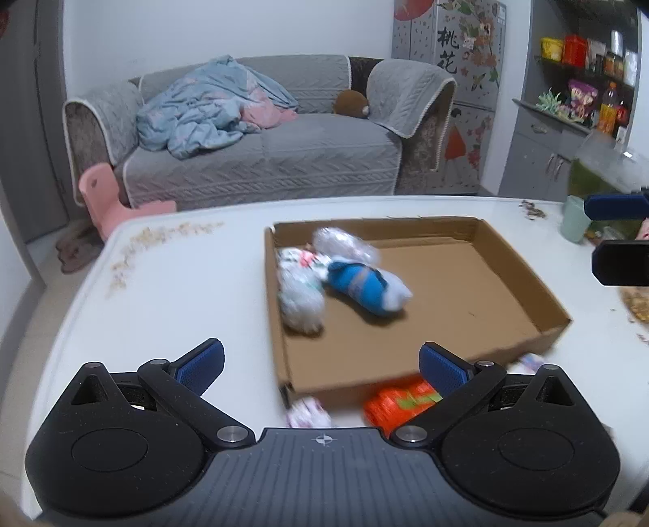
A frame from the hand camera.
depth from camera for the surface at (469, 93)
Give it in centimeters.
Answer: 126.8 cm
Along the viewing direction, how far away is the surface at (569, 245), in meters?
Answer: 0.481 m
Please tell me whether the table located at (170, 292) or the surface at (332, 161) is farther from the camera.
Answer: the surface at (332, 161)
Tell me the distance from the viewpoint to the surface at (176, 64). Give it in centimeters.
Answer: 123.8 cm
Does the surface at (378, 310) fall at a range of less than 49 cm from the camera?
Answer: yes
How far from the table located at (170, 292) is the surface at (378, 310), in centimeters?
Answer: 25.3 cm
